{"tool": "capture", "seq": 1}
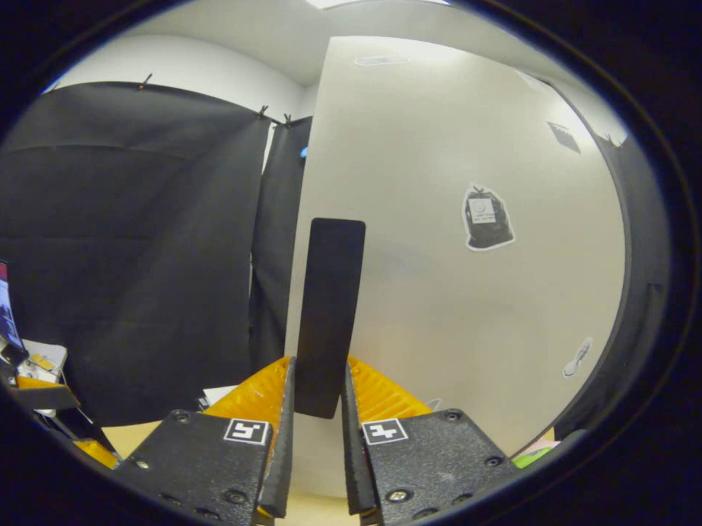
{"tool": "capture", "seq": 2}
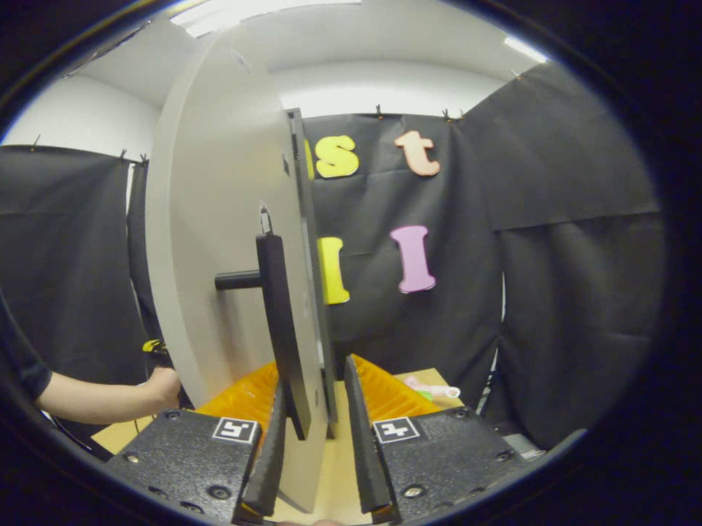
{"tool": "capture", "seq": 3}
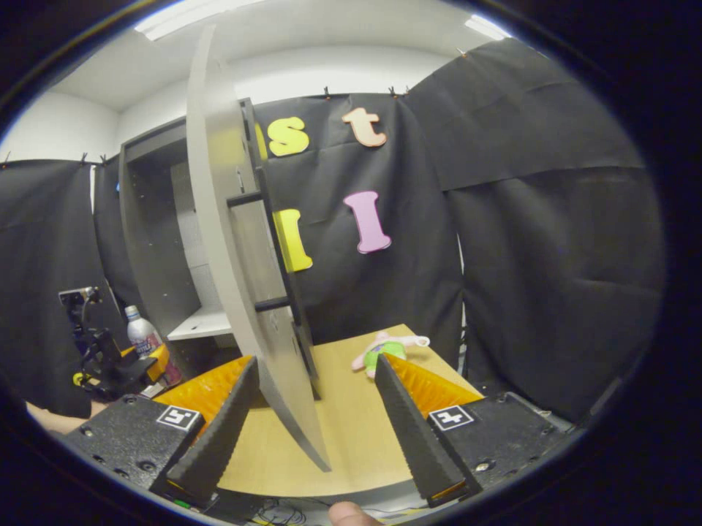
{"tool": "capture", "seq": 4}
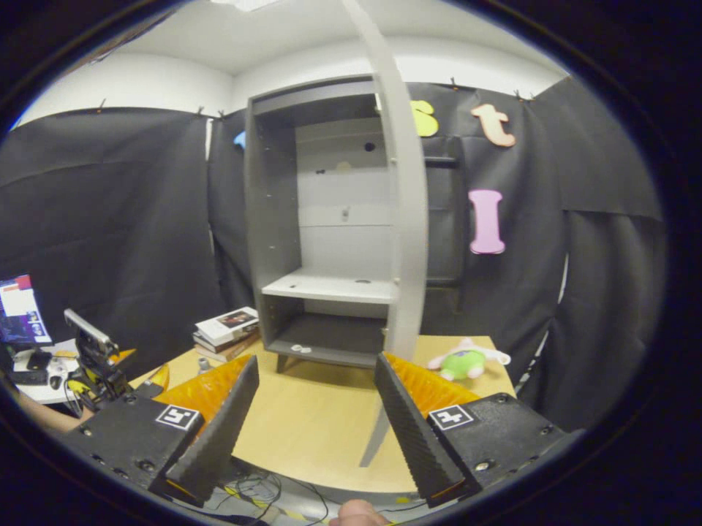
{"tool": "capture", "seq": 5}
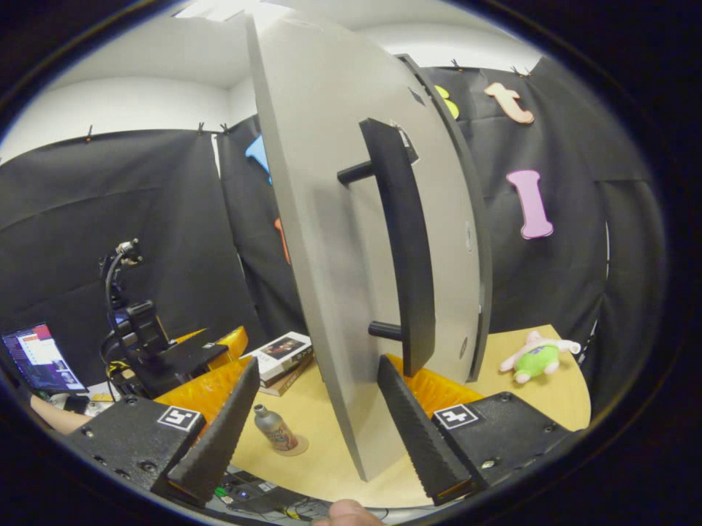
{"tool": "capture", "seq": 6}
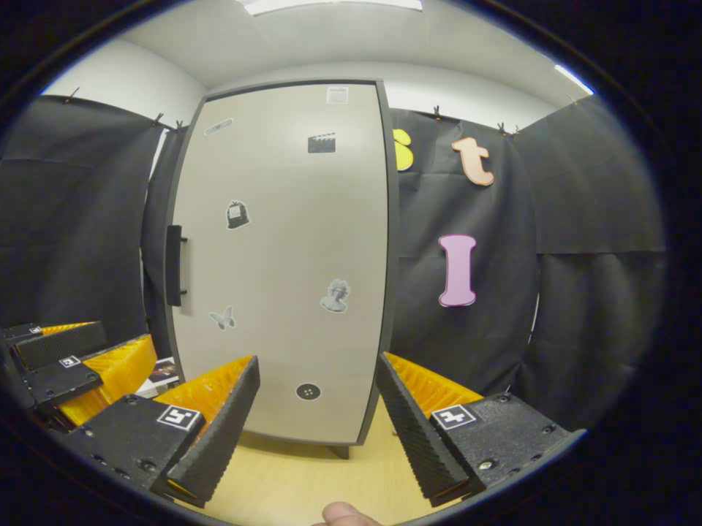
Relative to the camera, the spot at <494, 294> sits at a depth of 746 millimeters.
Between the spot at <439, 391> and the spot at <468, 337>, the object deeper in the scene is the spot at <468, 337>.
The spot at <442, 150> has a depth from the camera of 832 millimeters.
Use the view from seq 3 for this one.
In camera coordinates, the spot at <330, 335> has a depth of 945 millimeters.
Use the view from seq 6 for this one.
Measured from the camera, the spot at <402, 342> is 791 millimeters away.
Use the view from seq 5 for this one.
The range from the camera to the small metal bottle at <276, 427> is 361 millimeters.
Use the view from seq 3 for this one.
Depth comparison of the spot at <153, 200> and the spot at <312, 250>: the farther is the spot at <312, 250>.
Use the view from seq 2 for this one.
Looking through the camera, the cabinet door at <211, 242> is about 121 millimeters away.
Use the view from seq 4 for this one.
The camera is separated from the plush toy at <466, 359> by 547 millimeters.
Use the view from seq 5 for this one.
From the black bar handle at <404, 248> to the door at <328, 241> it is 34 millimeters.
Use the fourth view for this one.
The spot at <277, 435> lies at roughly 390 millimeters from the camera.
